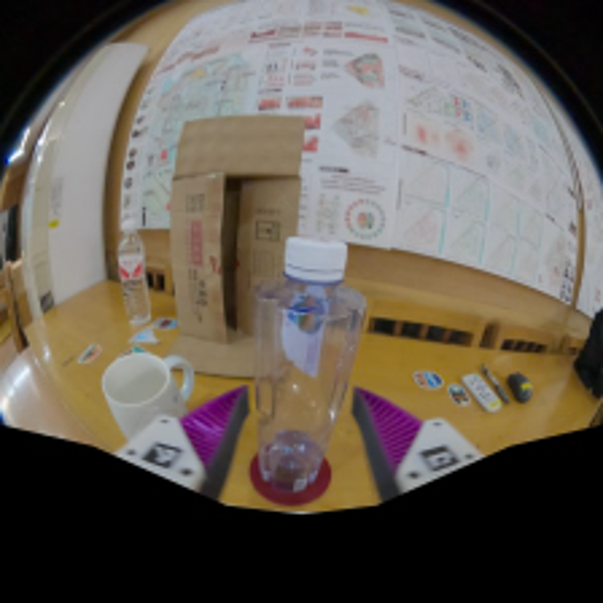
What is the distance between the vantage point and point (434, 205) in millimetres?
429

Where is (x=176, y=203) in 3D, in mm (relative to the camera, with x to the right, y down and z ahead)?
(-208, -161, 325)

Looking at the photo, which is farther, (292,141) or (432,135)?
(432,135)

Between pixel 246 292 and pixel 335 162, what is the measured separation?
1.079 feet

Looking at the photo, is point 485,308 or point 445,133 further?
point 485,308

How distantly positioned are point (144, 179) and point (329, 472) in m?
0.845

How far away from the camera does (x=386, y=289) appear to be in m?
0.531

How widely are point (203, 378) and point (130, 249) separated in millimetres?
296

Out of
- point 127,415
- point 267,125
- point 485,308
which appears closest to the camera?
point 127,415

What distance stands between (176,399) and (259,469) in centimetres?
11.7

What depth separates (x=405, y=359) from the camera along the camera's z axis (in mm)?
430

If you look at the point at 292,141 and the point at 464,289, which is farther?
the point at 464,289

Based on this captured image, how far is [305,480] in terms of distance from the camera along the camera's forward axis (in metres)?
0.170

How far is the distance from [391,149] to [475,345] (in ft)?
1.713

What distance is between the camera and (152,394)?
22.8cm

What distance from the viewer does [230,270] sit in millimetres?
424

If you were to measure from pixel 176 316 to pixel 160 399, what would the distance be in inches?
14.47

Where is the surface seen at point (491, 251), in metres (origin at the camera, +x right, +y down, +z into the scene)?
(0.468, -0.121, 0.427)

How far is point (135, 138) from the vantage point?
1.587 feet

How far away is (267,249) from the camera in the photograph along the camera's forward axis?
1.266ft

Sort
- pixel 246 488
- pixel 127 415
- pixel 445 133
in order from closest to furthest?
pixel 127 415 < pixel 246 488 < pixel 445 133

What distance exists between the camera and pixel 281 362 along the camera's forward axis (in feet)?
0.378

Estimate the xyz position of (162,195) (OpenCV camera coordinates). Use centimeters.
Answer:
(-40.4, -30.7, 54.5)
